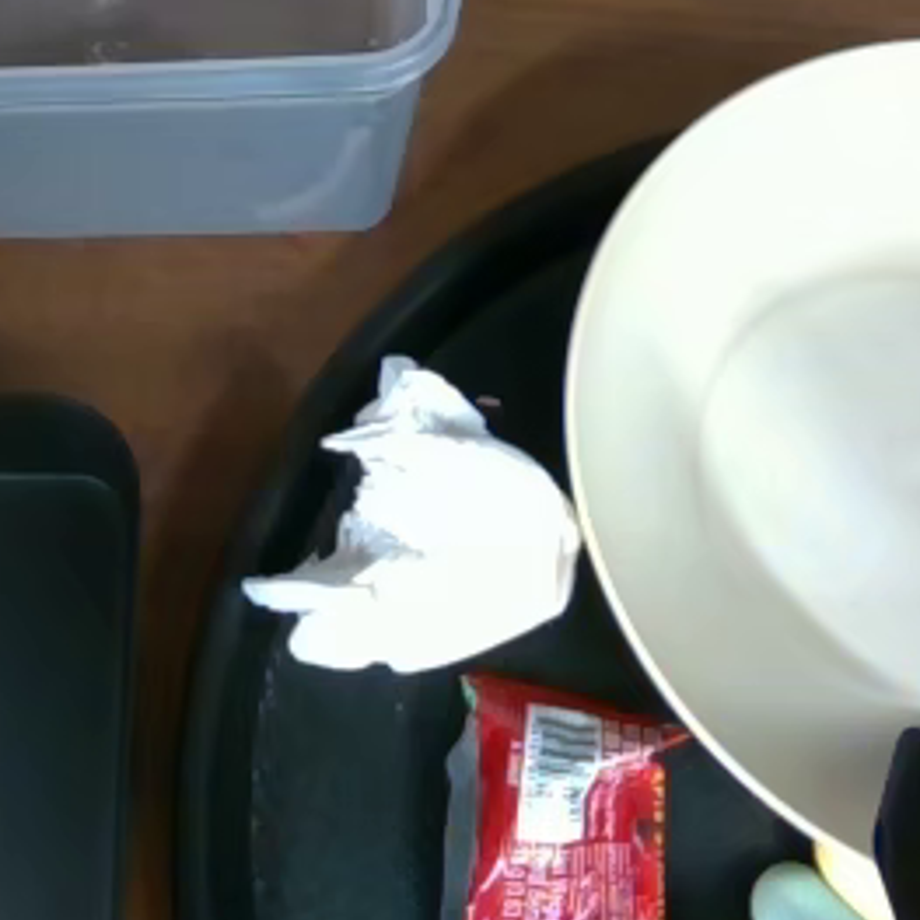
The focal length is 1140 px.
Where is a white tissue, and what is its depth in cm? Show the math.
Location: (449, 571)
Edge pixels: (337, 666), (503, 445)
Span in the image = sqrt((503 - 337)**2 + (666 - 445)**2) = 276 px
Actual span ~ 6.7 cm
Depth = focal length * actual span / span in the image = 1140 * 6.7 / 276 = 27.7 cm
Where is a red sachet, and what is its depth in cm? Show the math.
Location: (557, 774)
Edge pixels: (449, 846), (662, 863)
Span in the image = sqrt((662 - 449)**2 + (863 - 846)**2) = 214 px
Actual span ~ 5.0 cm
Depth = focal length * actual span / span in the image = 1140 * 5.0 / 214 = 26.6 cm
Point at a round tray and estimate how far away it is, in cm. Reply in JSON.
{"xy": [316, 743], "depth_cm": 27.9}
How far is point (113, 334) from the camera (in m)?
0.318
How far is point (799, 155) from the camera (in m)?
0.294
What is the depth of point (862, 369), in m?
0.309
